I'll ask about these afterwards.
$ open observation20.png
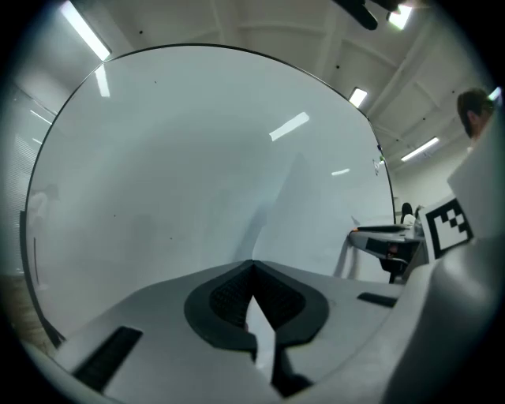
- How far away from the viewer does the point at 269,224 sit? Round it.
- 15 cm
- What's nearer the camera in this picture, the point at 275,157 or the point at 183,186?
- The point at 183,186
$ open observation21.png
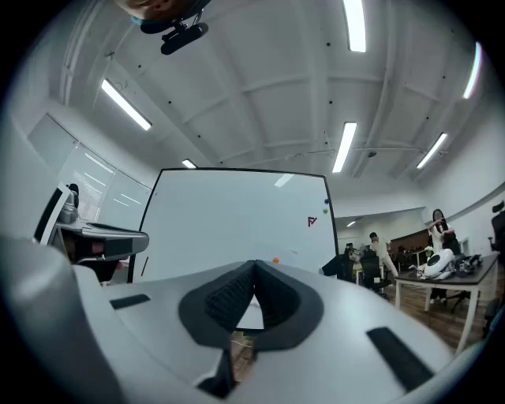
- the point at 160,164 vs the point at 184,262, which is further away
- The point at 160,164
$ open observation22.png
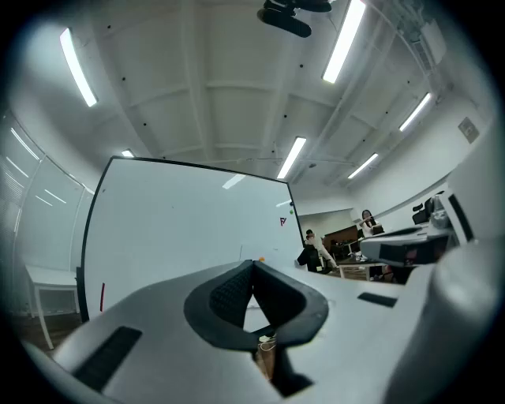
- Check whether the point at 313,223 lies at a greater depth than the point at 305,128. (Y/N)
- Y
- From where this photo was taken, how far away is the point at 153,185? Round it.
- 48 cm
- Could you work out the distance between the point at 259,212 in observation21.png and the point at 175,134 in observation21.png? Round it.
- 314 cm
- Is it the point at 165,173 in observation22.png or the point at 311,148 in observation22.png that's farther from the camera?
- The point at 311,148 in observation22.png
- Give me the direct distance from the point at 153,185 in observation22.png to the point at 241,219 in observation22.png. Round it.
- 49 cm
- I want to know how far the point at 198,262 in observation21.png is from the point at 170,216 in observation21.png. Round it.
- 33 cm
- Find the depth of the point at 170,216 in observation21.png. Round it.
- 64 cm
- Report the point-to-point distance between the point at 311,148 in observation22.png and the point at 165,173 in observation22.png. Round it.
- 382 cm
